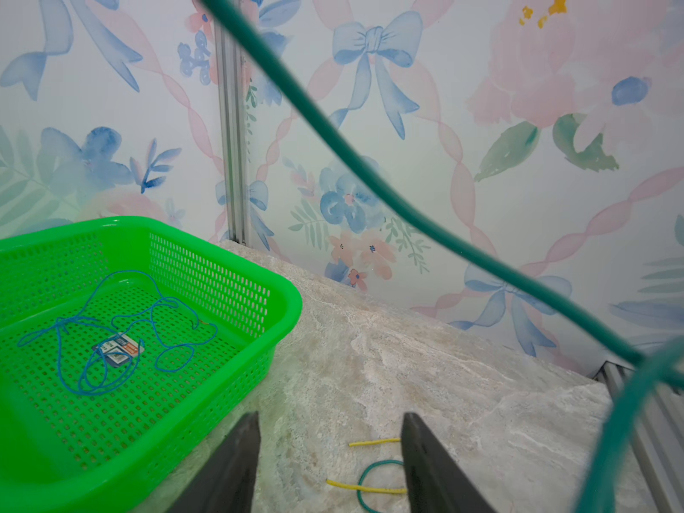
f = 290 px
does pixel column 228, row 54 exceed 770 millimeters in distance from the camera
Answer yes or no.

No

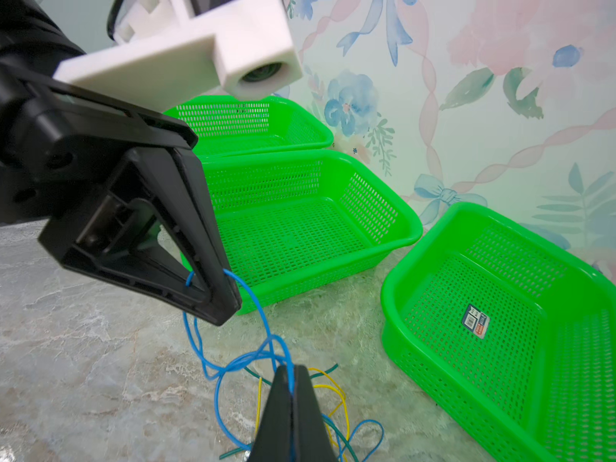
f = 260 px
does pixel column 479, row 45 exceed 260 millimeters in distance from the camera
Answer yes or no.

Yes

